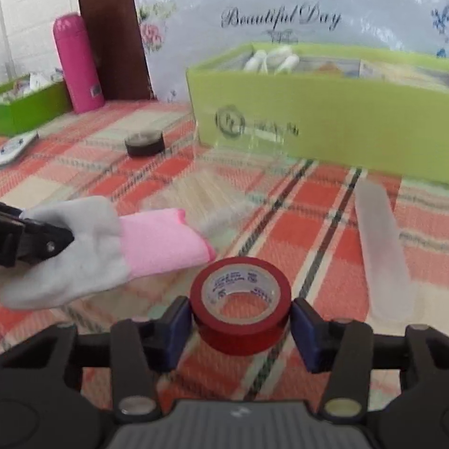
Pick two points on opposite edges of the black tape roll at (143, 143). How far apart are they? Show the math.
True span ~ 4.5 cm
Opposite edges: (125, 146), (164, 142)
Apparent span = sqrt((164 - 125)**2 + (146 - 142)**2) = 39 px
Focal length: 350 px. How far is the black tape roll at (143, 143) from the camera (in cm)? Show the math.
Distance from the camera = focal length * true span / apparent span = 350 * 4.5 / 39 = 40.4 cm
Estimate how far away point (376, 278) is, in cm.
21.1
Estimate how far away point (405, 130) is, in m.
0.273
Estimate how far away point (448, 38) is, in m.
0.327
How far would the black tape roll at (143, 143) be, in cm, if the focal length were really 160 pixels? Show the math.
Distance from the camera = focal length * true span / apparent span = 160 * 4.5 / 39 = 18.5 cm
